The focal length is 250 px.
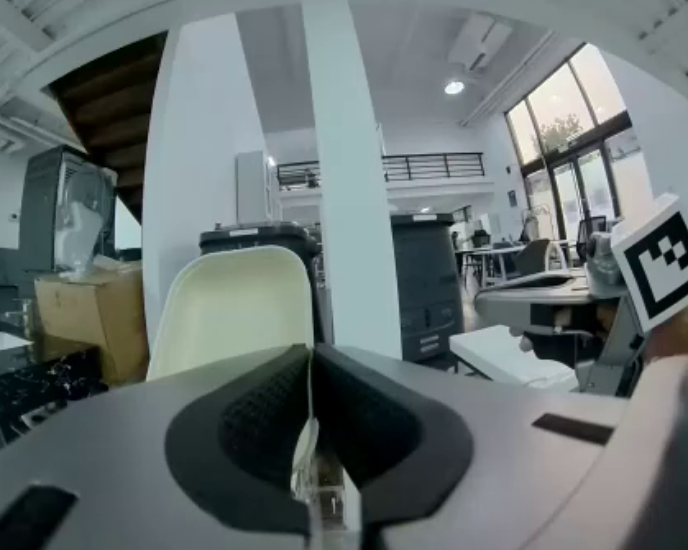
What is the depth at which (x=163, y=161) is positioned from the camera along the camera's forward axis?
3.051 ft

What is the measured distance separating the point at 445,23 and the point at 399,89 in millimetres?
1840

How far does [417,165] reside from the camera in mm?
5371

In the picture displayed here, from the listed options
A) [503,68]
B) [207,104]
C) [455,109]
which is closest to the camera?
[207,104]

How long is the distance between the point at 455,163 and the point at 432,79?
202.4 centimetres

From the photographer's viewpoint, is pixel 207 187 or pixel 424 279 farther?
pixel 207 187

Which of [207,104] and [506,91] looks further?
[506,91]

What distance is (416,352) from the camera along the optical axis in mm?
1212

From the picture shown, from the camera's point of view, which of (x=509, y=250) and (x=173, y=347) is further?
(x=509, y=250)

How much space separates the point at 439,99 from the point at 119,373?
7.12 metres

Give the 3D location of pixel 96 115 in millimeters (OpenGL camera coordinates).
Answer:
(-2200, 1316, -1243)

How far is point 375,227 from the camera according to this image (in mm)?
790

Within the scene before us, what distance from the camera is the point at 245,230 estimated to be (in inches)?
39.41

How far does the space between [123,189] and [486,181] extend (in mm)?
6988

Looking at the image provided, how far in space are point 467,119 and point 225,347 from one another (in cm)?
692.1

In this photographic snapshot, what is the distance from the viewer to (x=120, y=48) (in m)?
0.95

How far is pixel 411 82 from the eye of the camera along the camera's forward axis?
4.41m

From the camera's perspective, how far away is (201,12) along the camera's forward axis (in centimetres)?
79.7

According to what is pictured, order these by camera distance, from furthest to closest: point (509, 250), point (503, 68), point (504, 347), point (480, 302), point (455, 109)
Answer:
point (455, 109)
point (503, 68)
point (509, 250)
point (504, 347)
point (480, 302)

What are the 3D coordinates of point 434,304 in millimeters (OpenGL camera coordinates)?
(438, -151, -1218)

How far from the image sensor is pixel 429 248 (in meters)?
1.18

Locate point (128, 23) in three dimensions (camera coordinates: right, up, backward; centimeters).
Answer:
(-130.6, 149.6, -67.0)

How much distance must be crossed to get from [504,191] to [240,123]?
6.11 metres
